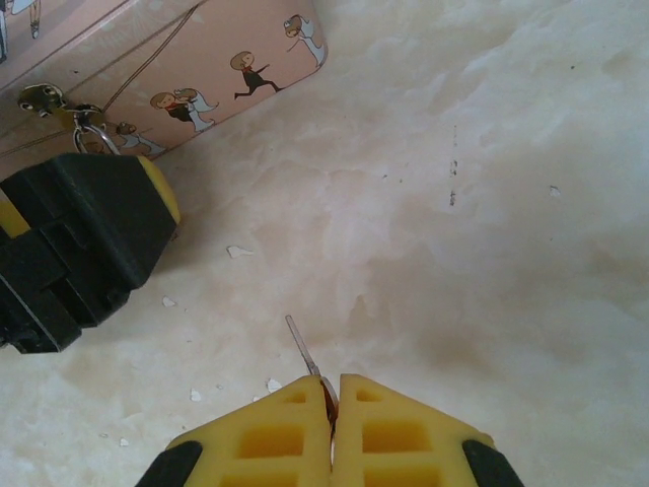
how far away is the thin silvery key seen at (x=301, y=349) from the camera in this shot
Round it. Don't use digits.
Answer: Nineteen centimetres
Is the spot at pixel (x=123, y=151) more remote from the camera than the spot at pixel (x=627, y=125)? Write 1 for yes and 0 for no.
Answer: 1
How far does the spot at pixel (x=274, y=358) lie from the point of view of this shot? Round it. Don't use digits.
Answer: Nineteen centimetres
